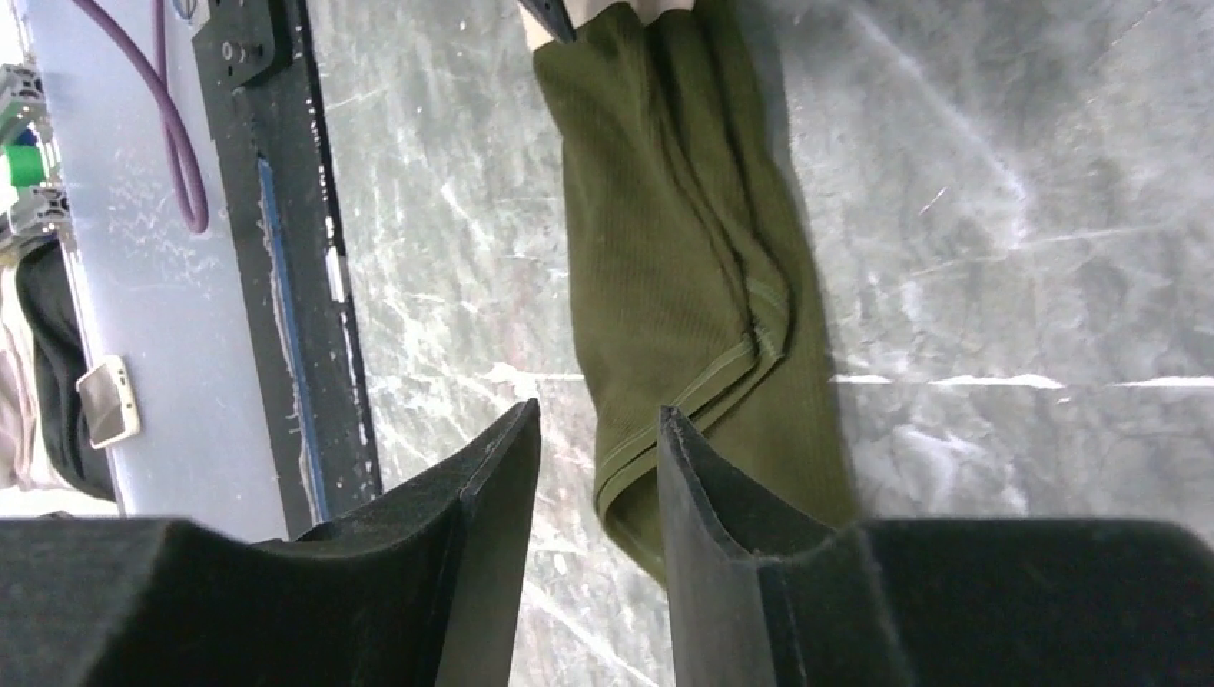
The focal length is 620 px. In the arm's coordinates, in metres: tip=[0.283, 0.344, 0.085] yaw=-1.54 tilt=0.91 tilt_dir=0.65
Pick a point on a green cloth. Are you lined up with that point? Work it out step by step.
Green cloth: pixel (693, 282)
Spot straight below the gripper: (704, 378)
Gap right in the picture ≈ -0.008 m
Gap up in the picture ≈ 0.028 m
Picture right, in the arm's axes = (cos(yaw), sin(yaw)) = (cos(-1.54), sin(-1.54)) = (0.031, -1.000)
Picture up, in the arm's axes = (-sin(yaw), cos(yaw)) = (1.000, 0.031)
Move = gap right × picture right + gap up × picture up = -0.008 × (0.031, -1.000) + 0.028 × (1.000, 0.031) = (0.028, 0.009) m
Goal = tip + move = (0.283, 0.344) + (0.028, 0.009) = (0.311, 0.353) m
Length of the move = √(0.028² + 0.009²) = 0.029 m
Lined up (within 0.02 m)? 0.029 ≥ 0.02, so no
